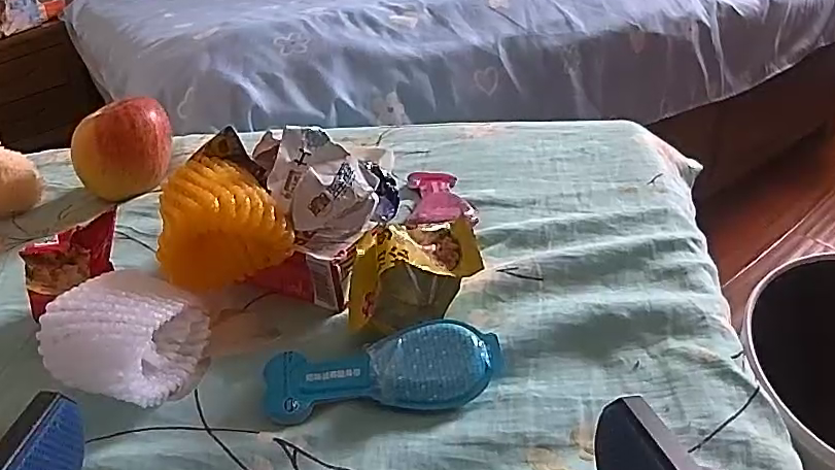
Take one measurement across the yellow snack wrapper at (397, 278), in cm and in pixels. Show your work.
True span ≈ 6.0 cm
Edge pixels: (350, 282), (473, 273)
Apparent span = sqrt((473 - 350)^2 + (282 - 273)^2) = 123 px
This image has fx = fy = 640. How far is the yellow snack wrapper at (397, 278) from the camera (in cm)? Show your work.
Depth = focal length * true span / apparent span = 640 * 6.0 / 123 = 31.2 cm
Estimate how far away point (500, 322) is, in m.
0.301
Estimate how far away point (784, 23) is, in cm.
105.4
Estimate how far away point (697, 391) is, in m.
0.227
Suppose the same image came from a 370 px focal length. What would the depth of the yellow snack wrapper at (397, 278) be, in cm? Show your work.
Depth = focal length * true span / apparent span = 370 * 6.0 / 123 = 18.0 cm
